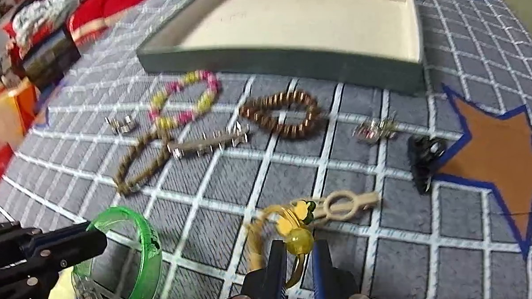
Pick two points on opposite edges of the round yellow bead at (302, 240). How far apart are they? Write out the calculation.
Physical size ≈ 1.3 cm
Opposite edges: (285, 242), (313, 239)
Size in the image = sqrt((313 - 285)^2 + (242 - 239)^2) = 28 px
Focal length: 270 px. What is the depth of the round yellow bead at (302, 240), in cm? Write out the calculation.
Distance from the camera = focal length * physical size / size in the image = 270 * 1.3 / 28 = 12.5 cm
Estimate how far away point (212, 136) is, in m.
0.209
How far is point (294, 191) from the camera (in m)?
0.178
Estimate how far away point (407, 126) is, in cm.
19.5
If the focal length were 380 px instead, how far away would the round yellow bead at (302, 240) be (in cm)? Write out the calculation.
Distance from the camera = focal length * physical size / size in the image = 380 * 1.3 / 28 = 17.6 cm
